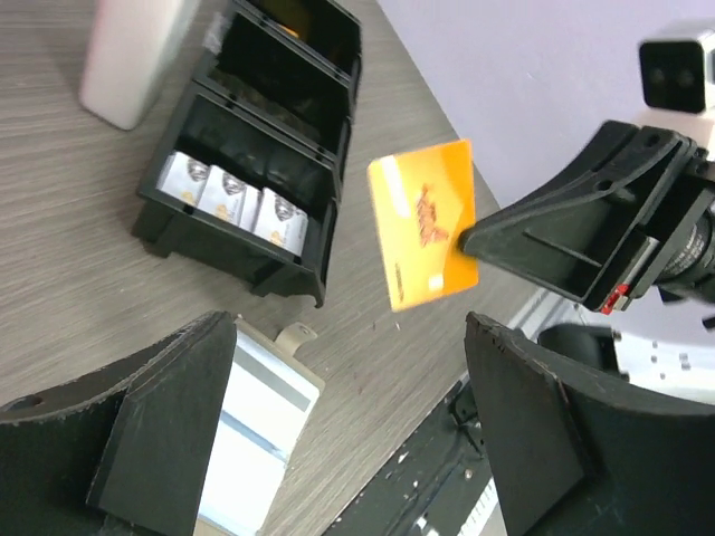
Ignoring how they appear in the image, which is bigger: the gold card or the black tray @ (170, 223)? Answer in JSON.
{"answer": "black tray"}
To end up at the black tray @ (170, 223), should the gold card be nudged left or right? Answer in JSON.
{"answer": "left"}
